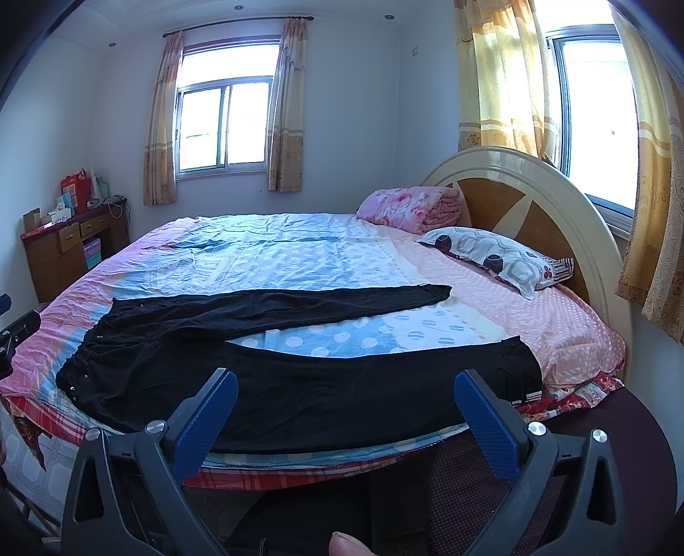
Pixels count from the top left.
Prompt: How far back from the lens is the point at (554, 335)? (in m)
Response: Approximately 0.412 meters.

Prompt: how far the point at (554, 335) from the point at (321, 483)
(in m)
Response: I'd say 0.512 meters.

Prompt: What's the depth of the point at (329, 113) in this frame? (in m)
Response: I'd estimate 2.075 meters.

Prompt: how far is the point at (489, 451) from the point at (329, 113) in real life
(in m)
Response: I'd say 2.684 meters.

